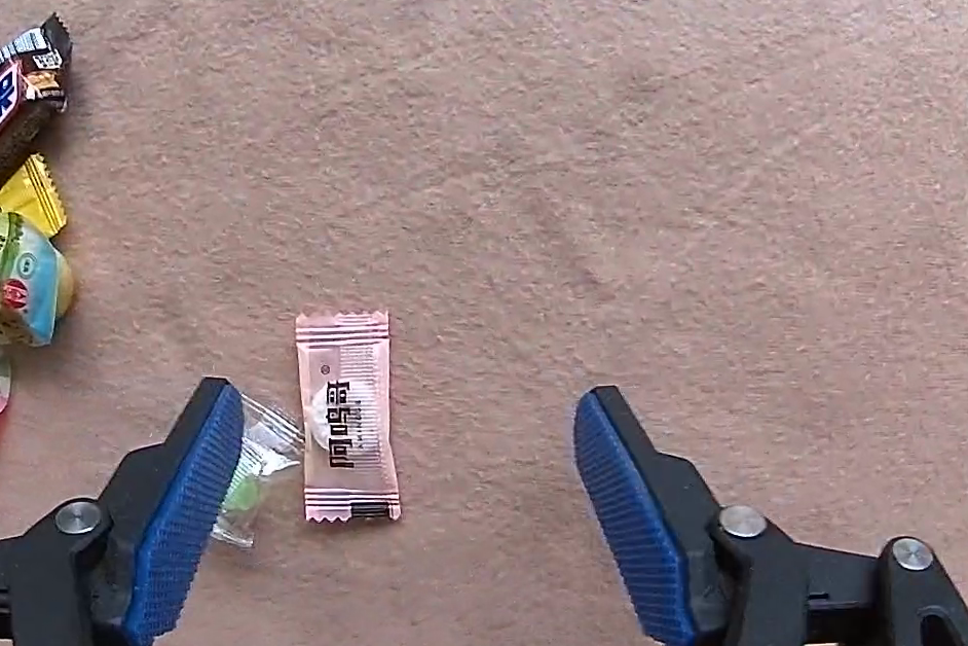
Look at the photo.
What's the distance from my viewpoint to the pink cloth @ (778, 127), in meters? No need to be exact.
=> 0.13
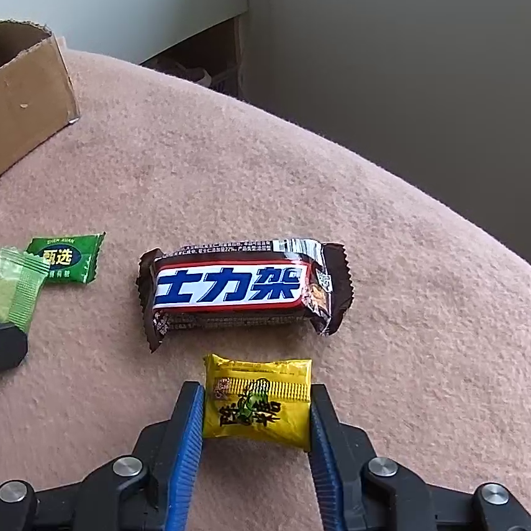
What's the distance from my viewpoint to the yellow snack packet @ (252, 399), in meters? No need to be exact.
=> 0.11
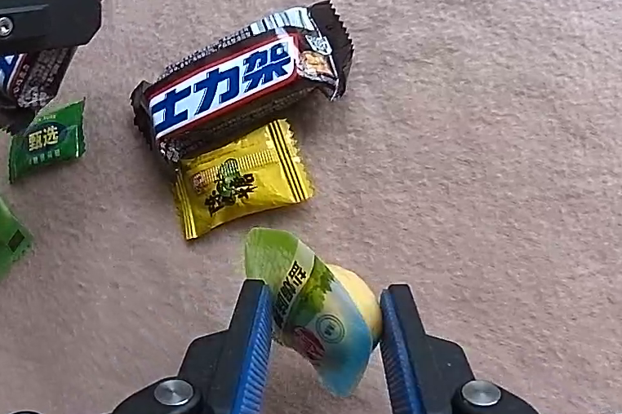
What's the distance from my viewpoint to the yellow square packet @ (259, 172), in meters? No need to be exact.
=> 0.16
